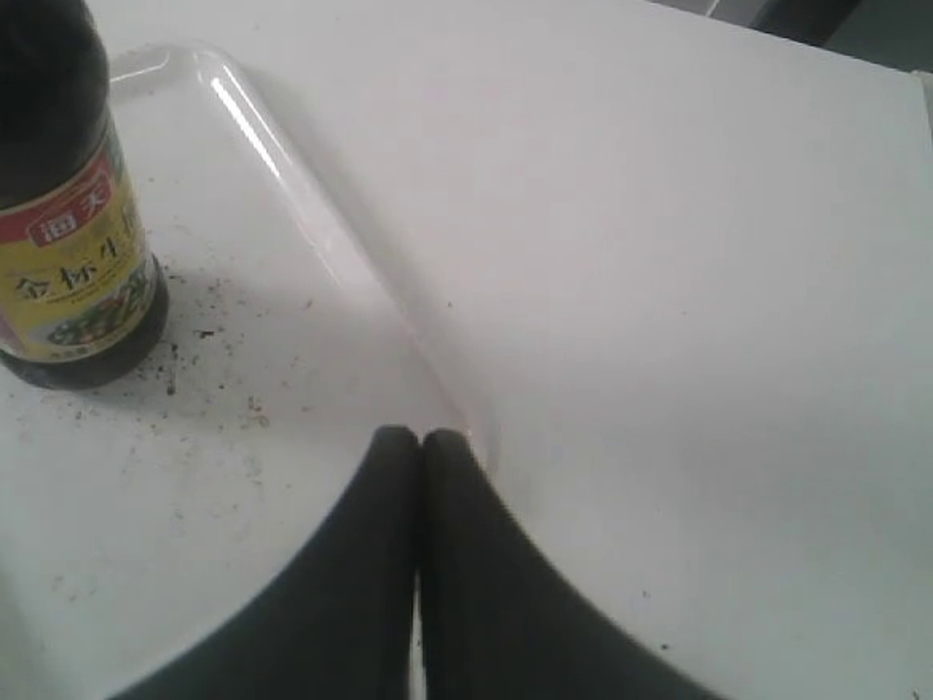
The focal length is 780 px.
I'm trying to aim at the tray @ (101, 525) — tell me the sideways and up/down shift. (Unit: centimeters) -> left by 11.3 / down by 10.9
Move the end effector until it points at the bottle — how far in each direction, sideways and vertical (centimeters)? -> left by 9.8 / up by 1.5
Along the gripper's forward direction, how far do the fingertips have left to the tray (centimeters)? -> 13.7
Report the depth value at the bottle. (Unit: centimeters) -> 20.2
